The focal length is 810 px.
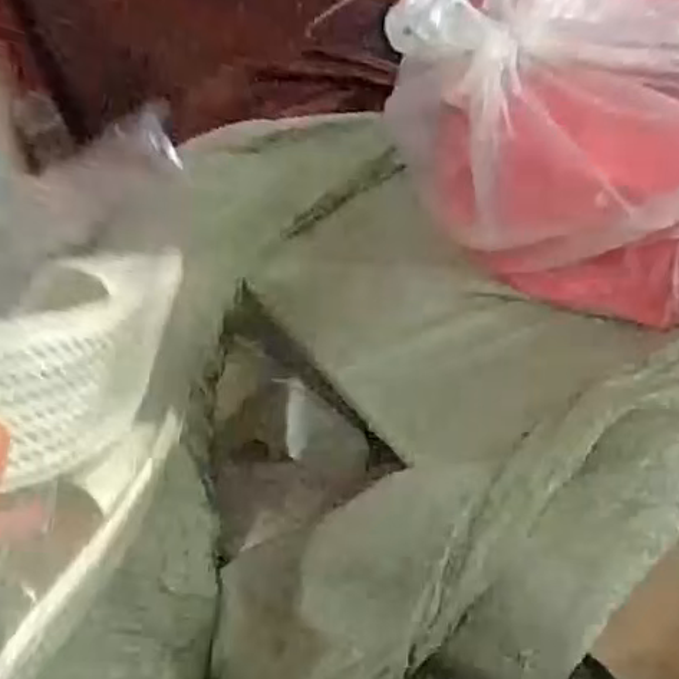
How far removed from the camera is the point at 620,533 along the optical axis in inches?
16.48

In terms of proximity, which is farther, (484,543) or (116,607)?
(116,607)

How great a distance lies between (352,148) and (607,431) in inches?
13.23

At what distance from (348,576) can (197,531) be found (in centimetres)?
19.8

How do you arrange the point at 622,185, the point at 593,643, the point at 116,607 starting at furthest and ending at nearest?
the point at 116,607 > the point at 622,185 > the point at 593,643

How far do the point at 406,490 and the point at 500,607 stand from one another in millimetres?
90

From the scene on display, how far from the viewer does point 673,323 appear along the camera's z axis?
0.498 m

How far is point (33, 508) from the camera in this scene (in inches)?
14.79

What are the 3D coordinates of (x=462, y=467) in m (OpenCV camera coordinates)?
(0.072, 0.075, 0.463)

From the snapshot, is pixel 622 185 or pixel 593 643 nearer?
pixel 593 643

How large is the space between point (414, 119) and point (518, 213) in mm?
127

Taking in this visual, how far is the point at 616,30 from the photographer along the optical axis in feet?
1.680

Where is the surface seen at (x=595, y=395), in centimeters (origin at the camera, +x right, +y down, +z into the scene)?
(14.4, 3.2, 44.6)

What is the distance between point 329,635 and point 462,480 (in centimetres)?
17.6

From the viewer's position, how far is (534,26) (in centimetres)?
50.1

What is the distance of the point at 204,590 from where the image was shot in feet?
2.209

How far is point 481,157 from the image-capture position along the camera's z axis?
0.489 m

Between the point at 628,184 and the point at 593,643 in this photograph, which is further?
the point at 628,184

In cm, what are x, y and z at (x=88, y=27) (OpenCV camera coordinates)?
(-34.0, -41.9, 122.8)

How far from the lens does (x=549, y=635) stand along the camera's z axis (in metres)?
0.420

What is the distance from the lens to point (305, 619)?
0.567 meters

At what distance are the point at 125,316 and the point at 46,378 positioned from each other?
1.99 inches

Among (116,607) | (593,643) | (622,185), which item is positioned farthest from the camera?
(116,607)
